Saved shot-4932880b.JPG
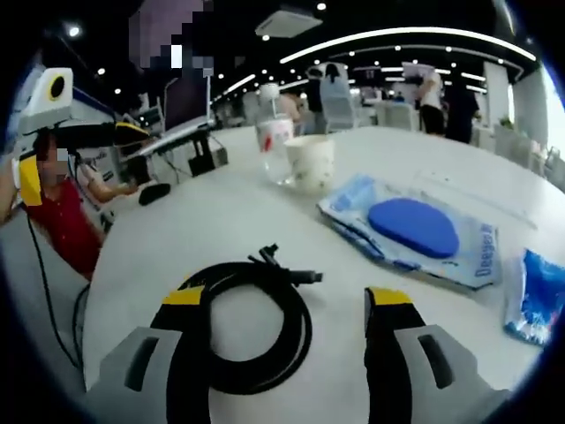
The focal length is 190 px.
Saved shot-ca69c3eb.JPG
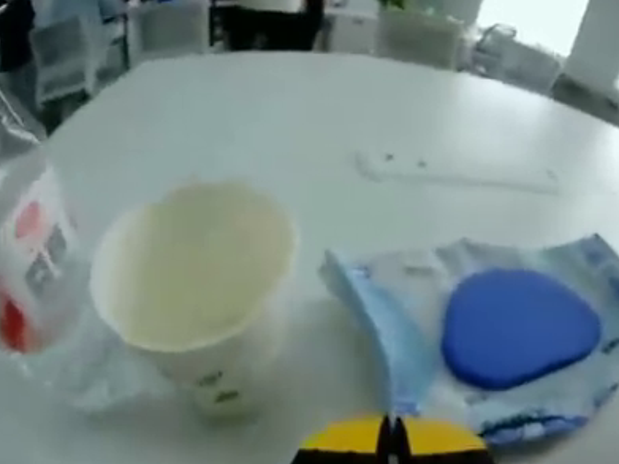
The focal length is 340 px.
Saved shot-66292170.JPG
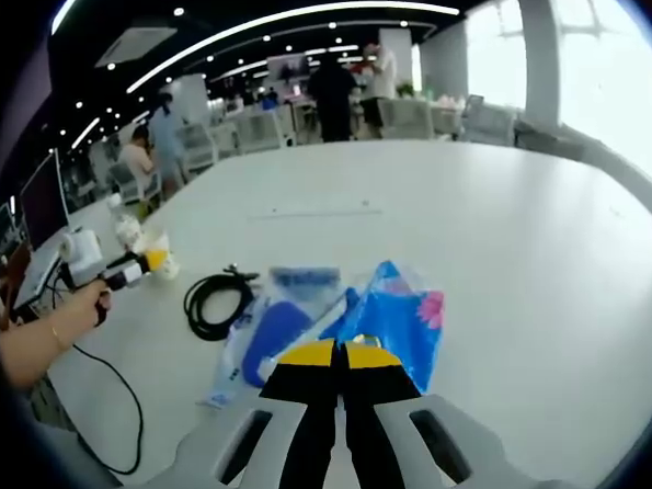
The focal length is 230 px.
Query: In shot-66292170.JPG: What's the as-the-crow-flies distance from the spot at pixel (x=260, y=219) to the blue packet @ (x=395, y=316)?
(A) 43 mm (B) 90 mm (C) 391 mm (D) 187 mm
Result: (C)
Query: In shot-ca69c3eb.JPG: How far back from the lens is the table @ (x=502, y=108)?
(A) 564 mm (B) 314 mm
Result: (A)
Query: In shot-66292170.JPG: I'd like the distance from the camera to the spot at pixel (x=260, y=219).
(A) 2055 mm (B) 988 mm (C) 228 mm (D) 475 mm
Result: (D)
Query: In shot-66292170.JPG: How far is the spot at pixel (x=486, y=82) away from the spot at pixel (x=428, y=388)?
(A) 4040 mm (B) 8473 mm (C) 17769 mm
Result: (A)
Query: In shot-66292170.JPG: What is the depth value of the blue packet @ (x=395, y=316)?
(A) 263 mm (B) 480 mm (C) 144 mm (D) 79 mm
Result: (C)
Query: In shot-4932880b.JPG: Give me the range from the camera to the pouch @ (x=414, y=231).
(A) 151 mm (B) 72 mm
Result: (A)
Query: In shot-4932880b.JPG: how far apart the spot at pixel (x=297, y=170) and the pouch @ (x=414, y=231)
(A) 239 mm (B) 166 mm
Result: (B)
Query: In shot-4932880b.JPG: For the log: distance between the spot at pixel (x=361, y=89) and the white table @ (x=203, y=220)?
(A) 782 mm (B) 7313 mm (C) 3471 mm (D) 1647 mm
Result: (C)
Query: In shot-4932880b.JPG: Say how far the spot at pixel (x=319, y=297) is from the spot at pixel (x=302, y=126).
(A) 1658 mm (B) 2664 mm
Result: (B)
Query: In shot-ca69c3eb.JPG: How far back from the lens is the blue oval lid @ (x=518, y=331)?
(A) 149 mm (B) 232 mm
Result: (A)
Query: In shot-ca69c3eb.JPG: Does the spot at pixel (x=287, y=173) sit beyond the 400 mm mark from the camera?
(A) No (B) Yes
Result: (A)
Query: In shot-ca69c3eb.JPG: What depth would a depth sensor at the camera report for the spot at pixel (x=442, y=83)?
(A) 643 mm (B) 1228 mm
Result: (A)
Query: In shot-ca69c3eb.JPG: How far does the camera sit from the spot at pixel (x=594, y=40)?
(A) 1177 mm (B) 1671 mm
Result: (B)
